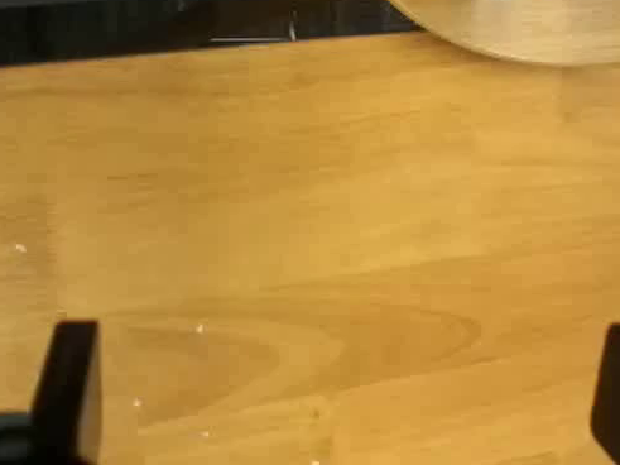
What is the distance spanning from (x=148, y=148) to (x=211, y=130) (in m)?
0.038

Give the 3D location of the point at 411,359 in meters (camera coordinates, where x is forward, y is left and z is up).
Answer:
(0.612, -0.064, -0.083)

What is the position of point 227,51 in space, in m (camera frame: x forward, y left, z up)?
(0.526, 0.047, 0.102)

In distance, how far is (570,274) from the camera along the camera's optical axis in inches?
25.41

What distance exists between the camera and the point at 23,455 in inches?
4.24

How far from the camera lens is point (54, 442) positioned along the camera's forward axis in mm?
113

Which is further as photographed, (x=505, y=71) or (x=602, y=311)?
(x=602, y=311)

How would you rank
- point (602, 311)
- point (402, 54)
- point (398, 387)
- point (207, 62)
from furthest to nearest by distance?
point (602, 311) > point (398, 387) > point (402, 54) > point (207, 62)

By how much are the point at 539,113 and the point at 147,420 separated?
12.29 inches

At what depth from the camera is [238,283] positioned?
55.6 centimetres

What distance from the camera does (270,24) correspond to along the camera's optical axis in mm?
598

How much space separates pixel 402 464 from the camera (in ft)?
2.054

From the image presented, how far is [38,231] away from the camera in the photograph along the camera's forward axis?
505 mm

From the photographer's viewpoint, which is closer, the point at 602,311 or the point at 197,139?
the point at 197,139

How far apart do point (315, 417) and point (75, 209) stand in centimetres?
20.7

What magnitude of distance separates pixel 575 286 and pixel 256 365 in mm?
227

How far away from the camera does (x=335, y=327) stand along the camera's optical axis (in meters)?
0.587

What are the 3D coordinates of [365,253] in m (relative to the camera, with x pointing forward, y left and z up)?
(0.584, -0.033, -0.013)

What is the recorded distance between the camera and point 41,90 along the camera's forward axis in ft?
1.610

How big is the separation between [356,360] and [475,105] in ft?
0.573

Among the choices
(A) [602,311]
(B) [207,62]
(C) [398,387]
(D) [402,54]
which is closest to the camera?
(B) [207,62]

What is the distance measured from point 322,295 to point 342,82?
5.09 inches
